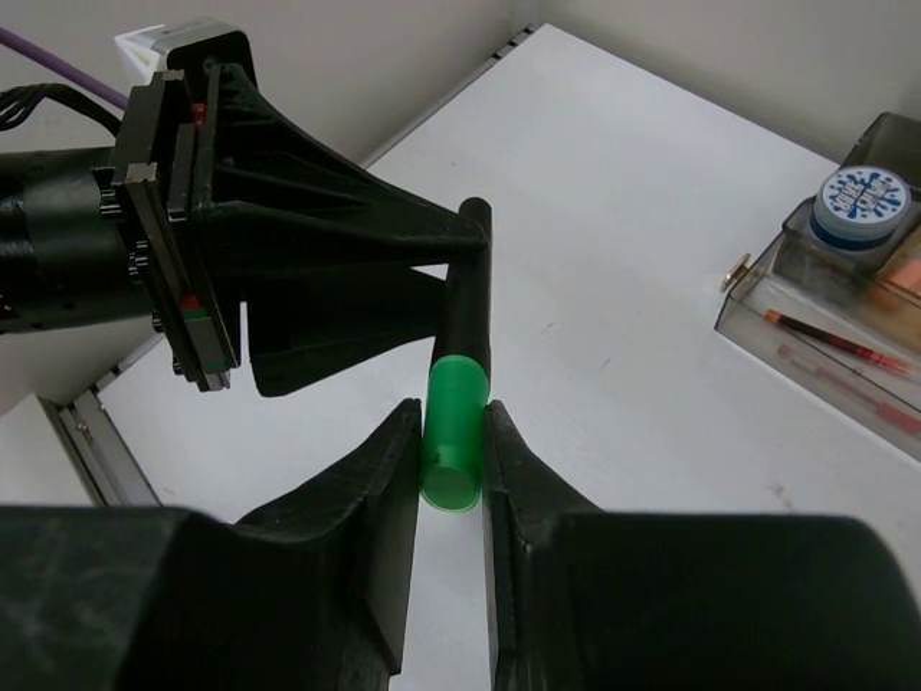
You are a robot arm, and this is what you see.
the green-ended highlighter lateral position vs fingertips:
0.2 cm to the right
